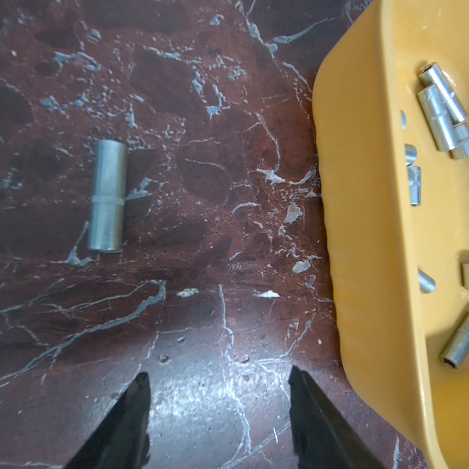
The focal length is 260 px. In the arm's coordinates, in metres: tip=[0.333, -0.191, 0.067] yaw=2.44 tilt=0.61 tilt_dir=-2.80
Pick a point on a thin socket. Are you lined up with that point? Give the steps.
Thin socket: pixel (468, 333)
Where the gripper would land, going straight down: (190, 336)
Offset right in the picture ≈ 0.209 m
Offset up in the picture ≈ -0.016 m
Picture right, in the arm's axes = (cos(yaw), sin(yaw)) = (cos(2.44), sin(2.44)) = (-0.764, 0.645)
Picture up, in the arm's axes = (-sin(yaw), cos(yaw)) = (-0.645, -0.764)
Move = offset right × picture right + offset up × picture up = 0.209 × (-0.764, 0.645) + (-0.016) × (-0.645, -0.764) = (-0.149, 0.147) m
Goal = tip + move = (0.333, -0.191) + (-0.149, 0.147) = (0.184, -0.044) m
Length of the move = √((-0.149)² + 0.147²) = 0.209 m
Lined up (within 0.02 m)? 0.209 ≥ 0.02, so no
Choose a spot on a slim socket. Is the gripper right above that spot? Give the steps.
Slim socket: pixel (432, 75)
Where the gripper would land, going straight down: (190, 336)
Offset right in the picture ≈ 0.172 m
Offset up in the picture ≈ 0.160 m
Picture right, in the arm's axes = (cos(yaw), sin(yaw)) = (cos(2.44), sin(2.44)) = (-0.764, 0.645)
Picture up, in the arm's axes = (-sin(yaw), cos(yaw)) = (-0.645, -0.764)
Move = offset right × picture right + offset up × picture up = 0.172 × (-0.764, 0.645) + 0.160 × (-0.645, -0.764) = (-0.235, -0.011) m
Goal = tip + move = (0.333, -0.191) + (-0.235, -0.011) = (0.098, -0.202) m
Length of the move = √((-0.235)² + (-0.011)²) = 0.235 m
Lined up (within 0.02 m)? 0.235 ≥ 0.02, so no
